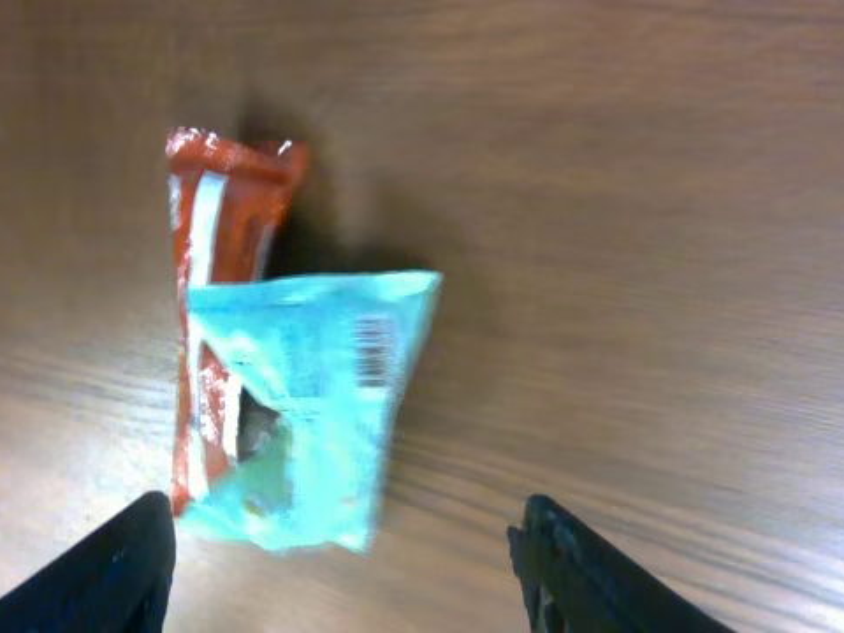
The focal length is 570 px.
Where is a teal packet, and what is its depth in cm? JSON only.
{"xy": [319, 334], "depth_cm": 18.7}
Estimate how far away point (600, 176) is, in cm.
17.8
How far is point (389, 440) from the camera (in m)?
0.238
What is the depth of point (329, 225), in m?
0.222
